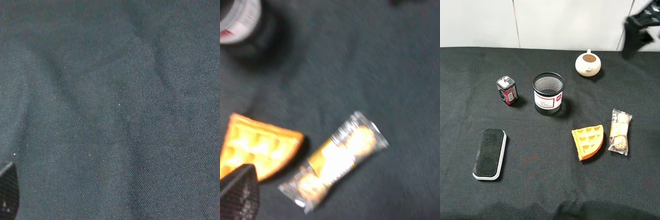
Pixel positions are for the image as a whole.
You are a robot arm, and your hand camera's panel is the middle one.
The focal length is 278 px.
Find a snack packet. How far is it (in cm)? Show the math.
Pixel: (333, 161)
Edges: (296, 203), (375, 125)
Size in pixels = sqrt((375 - 296)^2 + (203 - 125)^2) = 111 px
True size ≈ 13.6 cm
Distance = focal length * true size / size in pixels = 278 * 13.6 / 111 = 34.1 cm
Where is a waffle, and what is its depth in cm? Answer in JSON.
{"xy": [254, 145], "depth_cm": 32.1}
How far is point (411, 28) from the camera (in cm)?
34.5
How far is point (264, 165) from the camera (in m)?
0.322
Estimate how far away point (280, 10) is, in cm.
33.3
